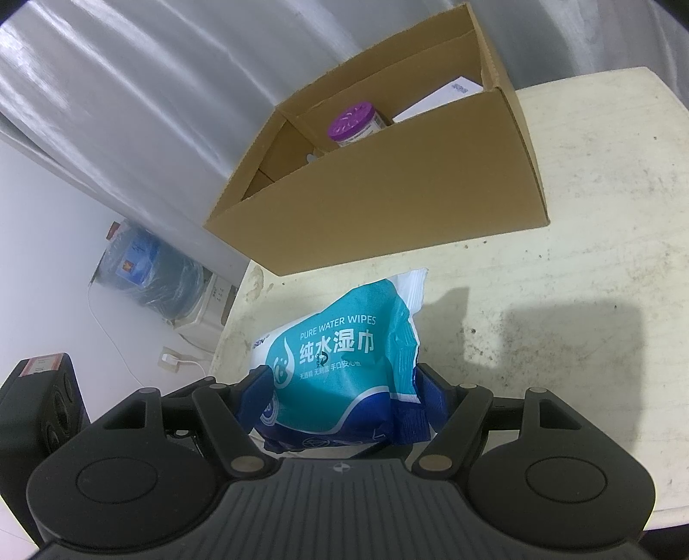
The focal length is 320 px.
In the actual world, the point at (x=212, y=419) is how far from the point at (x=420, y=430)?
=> Around 8.0 cm, point to point.
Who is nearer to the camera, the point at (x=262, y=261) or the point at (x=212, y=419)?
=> the point at (x=212, y=419)
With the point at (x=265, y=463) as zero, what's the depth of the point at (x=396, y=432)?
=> Close to 6.5 cm.
